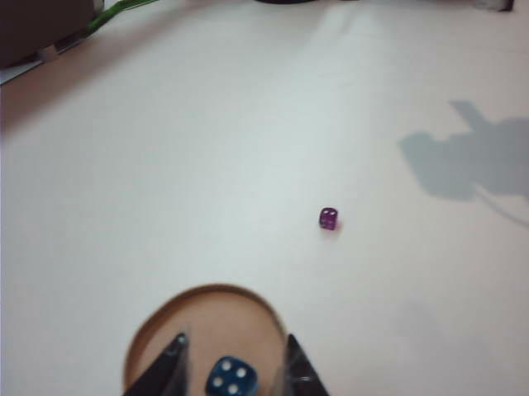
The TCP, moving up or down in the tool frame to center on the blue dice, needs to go 2 cm down.
